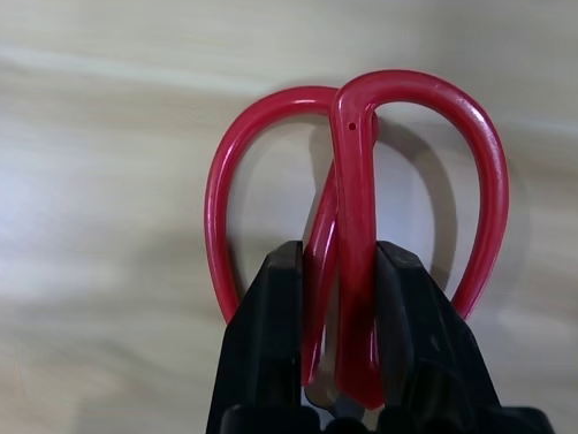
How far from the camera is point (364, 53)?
13.7 cm

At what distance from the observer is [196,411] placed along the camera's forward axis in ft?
0.394

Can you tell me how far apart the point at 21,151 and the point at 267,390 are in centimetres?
10.5

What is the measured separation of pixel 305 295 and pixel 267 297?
2.8cm

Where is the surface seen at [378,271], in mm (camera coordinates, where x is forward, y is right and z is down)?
(111, 22, 13)

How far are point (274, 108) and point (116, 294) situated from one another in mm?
67

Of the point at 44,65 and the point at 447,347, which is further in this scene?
the point at 44,65

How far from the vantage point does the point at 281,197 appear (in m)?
0.130

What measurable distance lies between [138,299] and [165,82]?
6.3 cm

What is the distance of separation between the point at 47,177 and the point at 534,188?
140 millimetres

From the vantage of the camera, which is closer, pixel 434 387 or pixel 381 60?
pixel 434 387

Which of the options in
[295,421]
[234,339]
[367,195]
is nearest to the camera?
[295,421]

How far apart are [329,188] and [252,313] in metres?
0.047

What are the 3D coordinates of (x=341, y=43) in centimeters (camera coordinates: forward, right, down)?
(13.7, 1.6, -5.2)

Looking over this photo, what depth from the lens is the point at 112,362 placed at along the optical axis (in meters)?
0.123

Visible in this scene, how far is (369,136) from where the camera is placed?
115mm

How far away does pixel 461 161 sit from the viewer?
13.1 cm

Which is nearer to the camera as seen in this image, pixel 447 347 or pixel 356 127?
pixel 447 347

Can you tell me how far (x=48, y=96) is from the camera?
13.5 centimetres

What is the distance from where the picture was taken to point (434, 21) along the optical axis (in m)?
0.138

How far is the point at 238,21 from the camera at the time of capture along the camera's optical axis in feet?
0.455

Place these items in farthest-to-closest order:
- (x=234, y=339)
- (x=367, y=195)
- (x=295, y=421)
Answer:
(x=367, y=195) → (x=234, y=339) → (x=295, y=421)

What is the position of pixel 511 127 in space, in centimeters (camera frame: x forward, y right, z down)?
(13.2, 6.6, -2.7)
